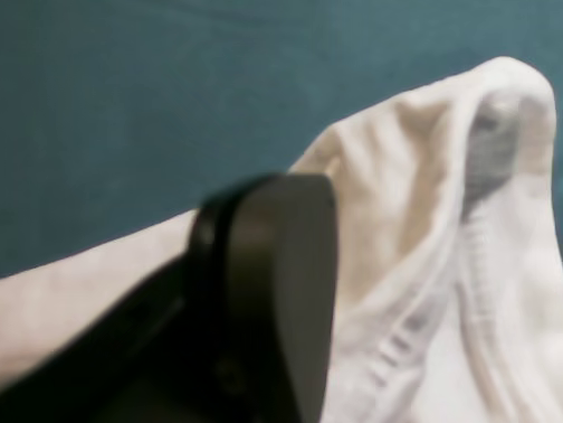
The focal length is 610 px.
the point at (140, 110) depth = 0.24 meters
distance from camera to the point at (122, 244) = 0.20 meters
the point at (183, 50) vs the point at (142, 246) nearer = the point at (142, 246)
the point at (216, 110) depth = 0.23 meters
